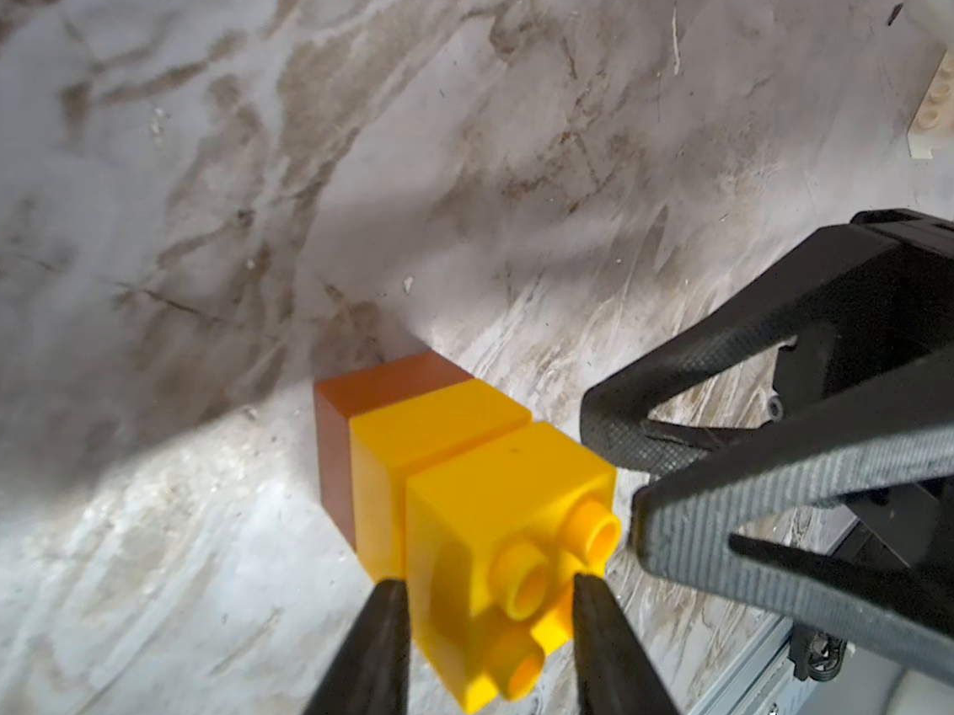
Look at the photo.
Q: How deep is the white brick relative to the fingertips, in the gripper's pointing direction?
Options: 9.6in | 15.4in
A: 9.6in
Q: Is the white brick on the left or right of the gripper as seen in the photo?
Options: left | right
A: right
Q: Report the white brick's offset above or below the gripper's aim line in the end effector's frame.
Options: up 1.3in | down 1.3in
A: up 1.3in
